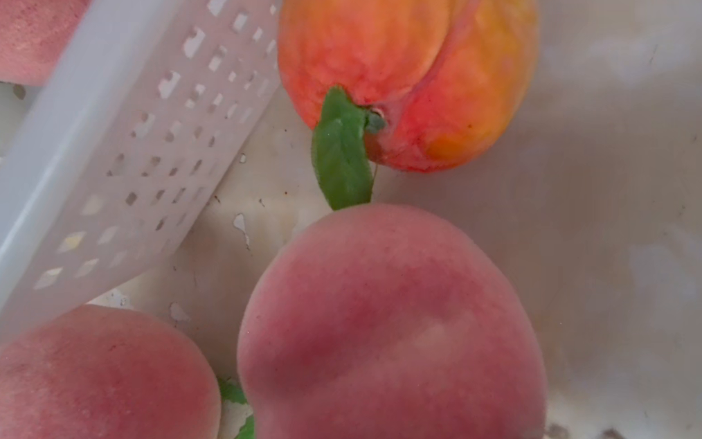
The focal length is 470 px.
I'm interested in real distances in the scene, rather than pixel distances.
Question: distance from the point at (234, 417) to the point at (699, 161)?
Answer: 18.4 cm

Question: Depth to the point at (659, 206), please.
Answer: 14.4 cm

Question: how far away is the point at (113, 269) from the point at (659, 206)
Answer: 17.4 cm

Question: What's the depth of the point at (55, 91) in this frame?
Answer: 8.5 cm

Question: Guess how far the point at (291, 374) is from the lens.
Answer: 10.5 cm

Question: How far is the point at (651, 417) from me, looking through this camera?
Answer: 14.1 cm

Question: the point at (113, 269) further from lens than the point at (234, 417)
Answer: nope

Question: Looking at this photo, what's the depth of the point at (699, 161)?
Answer: 14.2 cm

